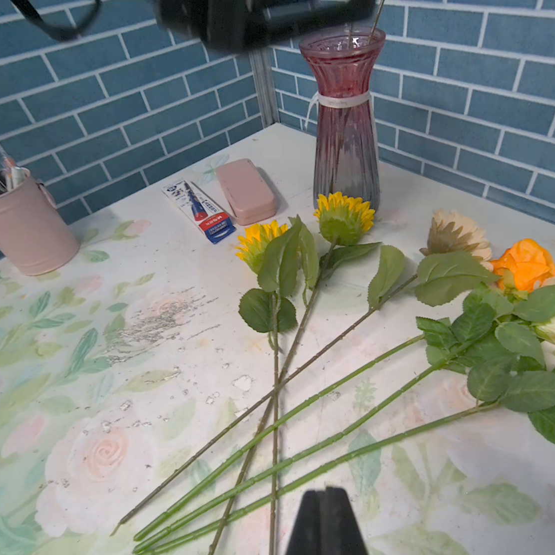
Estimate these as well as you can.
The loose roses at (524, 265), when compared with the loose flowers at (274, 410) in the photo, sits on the right.
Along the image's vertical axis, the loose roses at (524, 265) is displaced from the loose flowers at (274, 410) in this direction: up.
